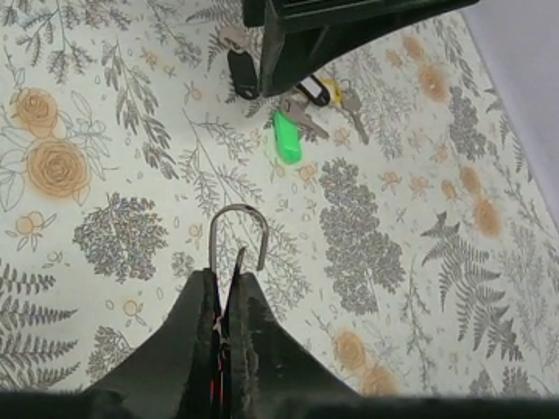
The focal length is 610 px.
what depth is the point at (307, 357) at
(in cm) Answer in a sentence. Along the camera's viewing axis, the point at (307, 357) is 9.3 centimeters out.
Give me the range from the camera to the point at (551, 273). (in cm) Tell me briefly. The depth of the point at (551, 273) is 65.9 centimeters.
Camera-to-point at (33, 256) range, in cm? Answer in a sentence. The distance between the lens and the point at (33, 256) is 34.5 centimeters.
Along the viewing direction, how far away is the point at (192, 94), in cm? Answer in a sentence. Seen from the camera, the point at (192, 94) lies at a depth of 45.0 centimeters.
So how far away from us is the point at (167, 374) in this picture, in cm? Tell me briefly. The point at (167, 374) sits 8.3 centimeters from the camera.
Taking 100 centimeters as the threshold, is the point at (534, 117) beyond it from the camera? no
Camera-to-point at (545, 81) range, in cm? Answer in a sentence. From the viewpoint of this photo, the point at (545, 81) is 69.7 centimeters away.
